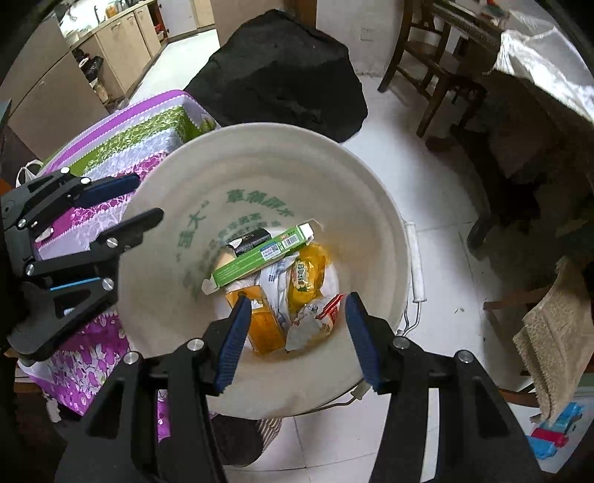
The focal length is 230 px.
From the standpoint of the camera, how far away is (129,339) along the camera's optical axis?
12.5 cm

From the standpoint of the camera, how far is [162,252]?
210 millimetres

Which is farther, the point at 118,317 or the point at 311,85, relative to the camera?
the point at 311,85

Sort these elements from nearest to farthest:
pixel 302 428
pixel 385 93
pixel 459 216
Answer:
pixel 302 428, pixel 459 216, pixel 385 93

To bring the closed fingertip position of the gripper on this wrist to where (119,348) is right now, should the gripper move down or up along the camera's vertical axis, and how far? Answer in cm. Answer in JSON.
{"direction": "down", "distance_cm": 8.1}

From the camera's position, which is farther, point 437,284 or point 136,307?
point 437,284

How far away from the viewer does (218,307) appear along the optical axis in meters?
0.296

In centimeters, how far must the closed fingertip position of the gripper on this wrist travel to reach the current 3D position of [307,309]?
17.0

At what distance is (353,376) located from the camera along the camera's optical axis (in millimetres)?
134

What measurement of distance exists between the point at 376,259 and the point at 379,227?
0.030 m

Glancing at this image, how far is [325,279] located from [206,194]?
0.197m

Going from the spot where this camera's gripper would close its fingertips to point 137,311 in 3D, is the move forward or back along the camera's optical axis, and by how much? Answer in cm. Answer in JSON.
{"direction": "forward", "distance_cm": 2.3}

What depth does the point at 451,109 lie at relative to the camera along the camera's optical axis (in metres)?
1.086

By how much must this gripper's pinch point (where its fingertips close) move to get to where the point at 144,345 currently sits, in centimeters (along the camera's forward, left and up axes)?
(0.7, 12.4, -4.3)

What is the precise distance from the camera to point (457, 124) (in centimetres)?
101.6

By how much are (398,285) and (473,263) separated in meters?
0.893

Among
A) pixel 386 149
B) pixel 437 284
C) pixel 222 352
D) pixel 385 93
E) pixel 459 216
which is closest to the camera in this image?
pixel 222 352

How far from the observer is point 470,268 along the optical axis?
74.3 cm

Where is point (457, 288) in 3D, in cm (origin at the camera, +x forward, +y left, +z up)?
(71.8, -61.5, -16.9)

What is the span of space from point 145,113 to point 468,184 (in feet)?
4.176

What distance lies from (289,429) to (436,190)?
110.8cm

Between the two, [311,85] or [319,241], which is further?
[311,85]

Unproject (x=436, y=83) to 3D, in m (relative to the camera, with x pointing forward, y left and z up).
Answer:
(1.051, -0.944, 1.115)

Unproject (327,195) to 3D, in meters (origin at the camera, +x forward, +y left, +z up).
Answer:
(0.248, -0.032, 0.055)

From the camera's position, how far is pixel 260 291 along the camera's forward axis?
11.93 inches

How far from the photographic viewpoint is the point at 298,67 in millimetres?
735

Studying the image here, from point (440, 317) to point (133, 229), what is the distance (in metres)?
0.886
